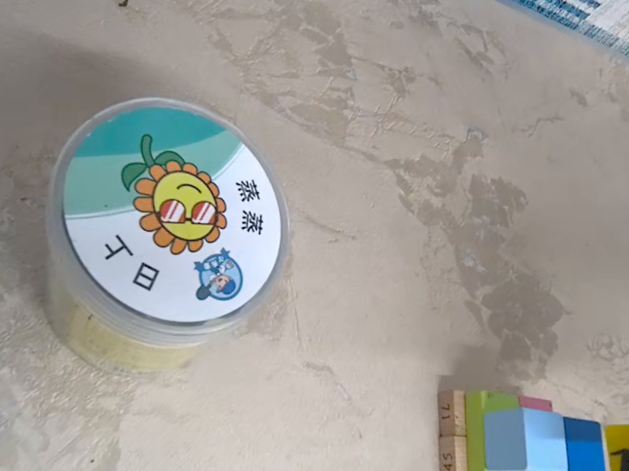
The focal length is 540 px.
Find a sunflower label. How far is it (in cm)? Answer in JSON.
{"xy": [181, 259], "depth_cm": 18.4}
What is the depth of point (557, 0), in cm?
54.8
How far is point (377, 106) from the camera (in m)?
0.376
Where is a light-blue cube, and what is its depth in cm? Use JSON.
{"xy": [526, 434], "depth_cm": 27.7}
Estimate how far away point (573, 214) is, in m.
0.455
